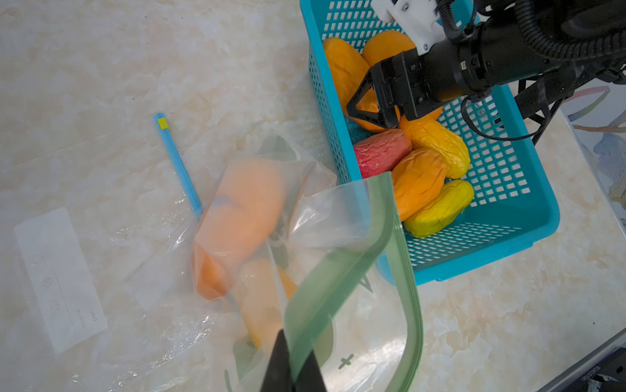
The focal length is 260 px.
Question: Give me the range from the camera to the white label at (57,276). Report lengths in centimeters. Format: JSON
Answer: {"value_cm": 26.2}

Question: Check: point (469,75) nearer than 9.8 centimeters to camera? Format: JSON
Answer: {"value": false}

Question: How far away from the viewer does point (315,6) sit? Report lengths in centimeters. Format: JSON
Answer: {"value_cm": 32.7}

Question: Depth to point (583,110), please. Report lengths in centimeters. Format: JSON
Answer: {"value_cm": 60.2}

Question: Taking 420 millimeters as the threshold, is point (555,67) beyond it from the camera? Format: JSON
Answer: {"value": false}

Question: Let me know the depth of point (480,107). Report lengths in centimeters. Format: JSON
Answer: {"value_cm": 38.5}

